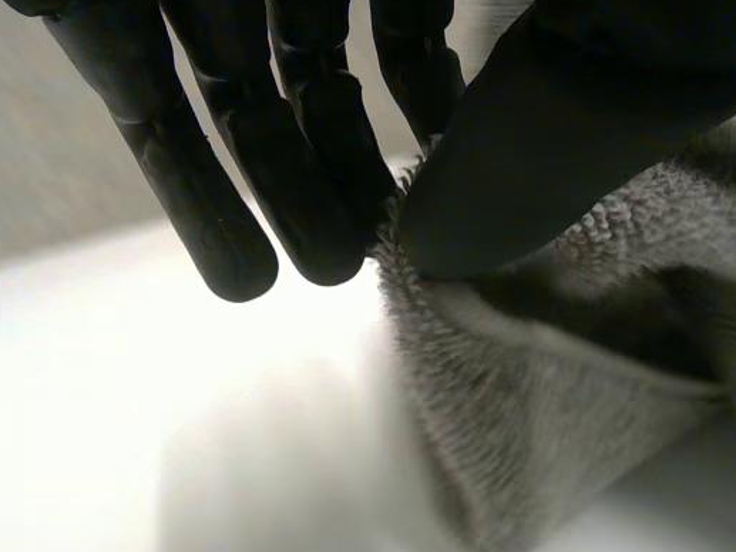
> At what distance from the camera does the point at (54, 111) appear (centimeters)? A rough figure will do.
Approx. 62 centimeters.
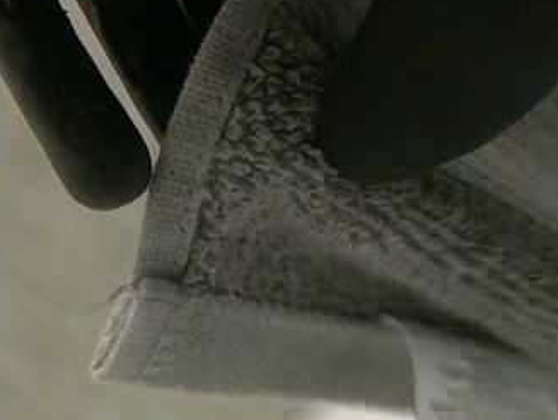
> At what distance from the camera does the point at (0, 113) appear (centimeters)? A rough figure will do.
Approx. 64 centimeters.
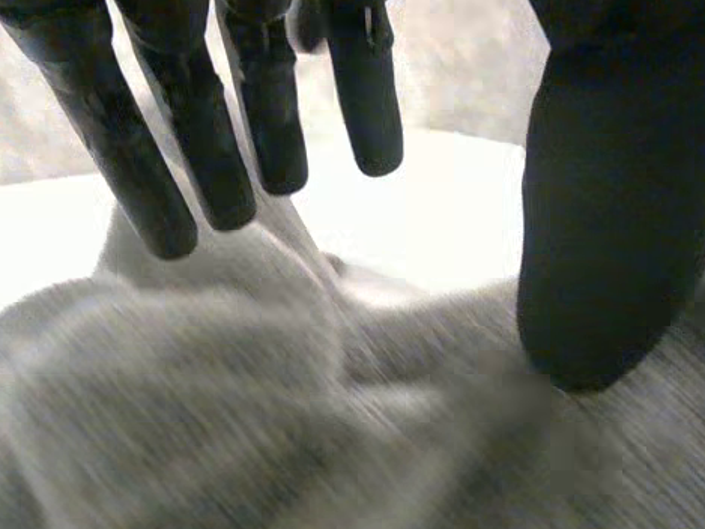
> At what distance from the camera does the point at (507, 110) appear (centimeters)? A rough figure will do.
Approx. 112 centimeters.
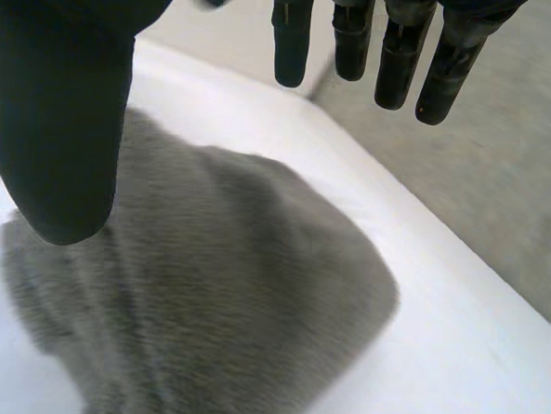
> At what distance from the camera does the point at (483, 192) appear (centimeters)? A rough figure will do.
Approx. 63 centimeters.
